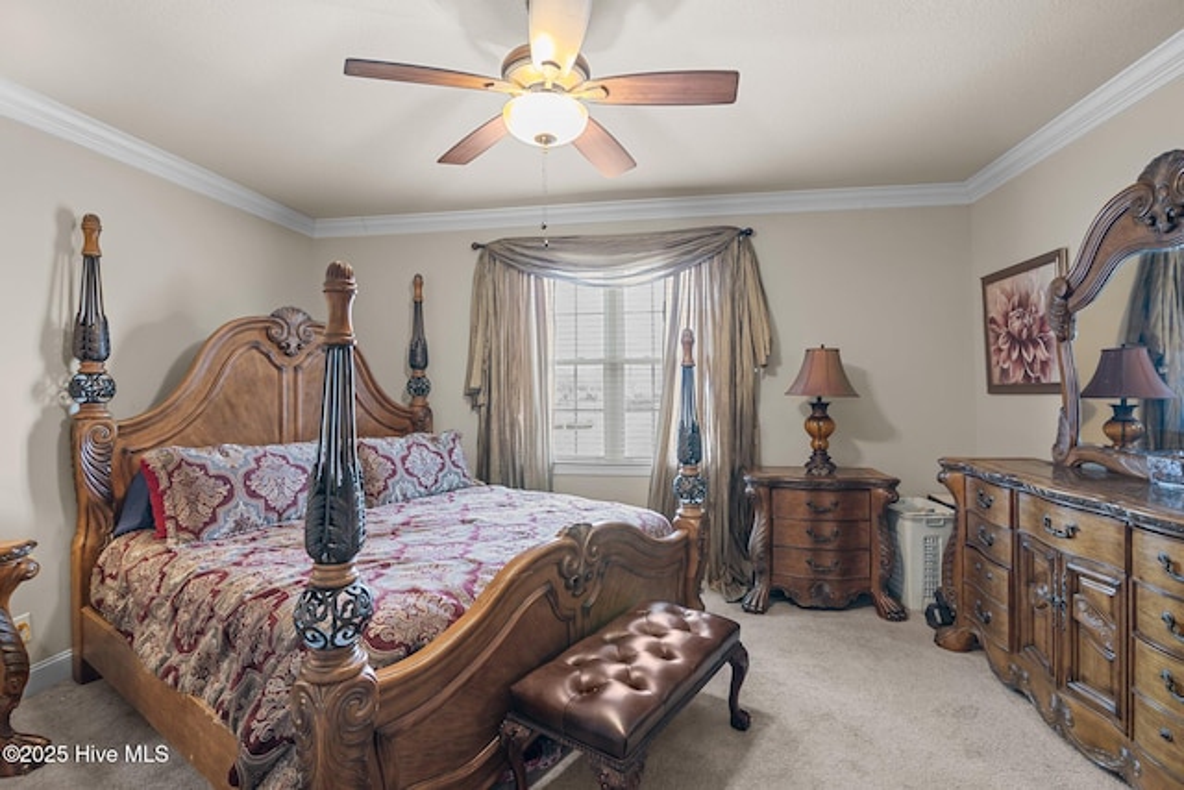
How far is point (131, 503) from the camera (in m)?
2.475
